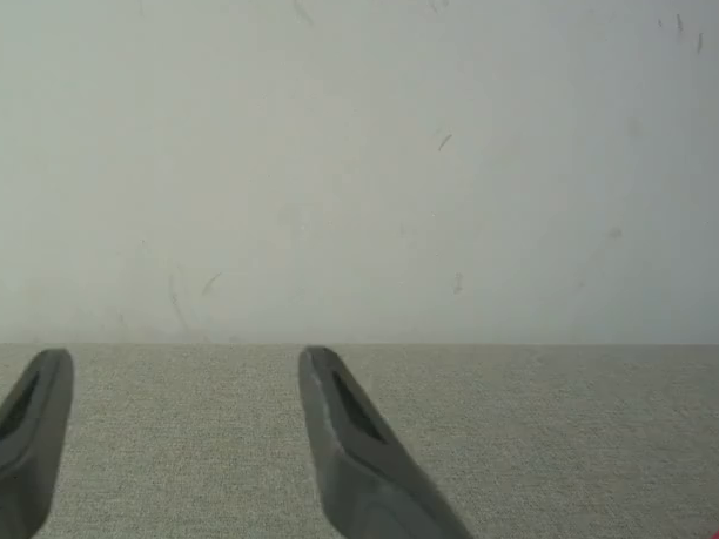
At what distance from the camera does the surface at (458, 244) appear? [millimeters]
556

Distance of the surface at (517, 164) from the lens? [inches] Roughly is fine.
21

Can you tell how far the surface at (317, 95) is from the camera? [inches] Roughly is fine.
19

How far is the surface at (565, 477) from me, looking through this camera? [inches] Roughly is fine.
12

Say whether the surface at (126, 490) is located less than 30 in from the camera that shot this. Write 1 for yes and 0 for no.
1

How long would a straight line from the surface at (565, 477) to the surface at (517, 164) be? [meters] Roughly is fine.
0.29

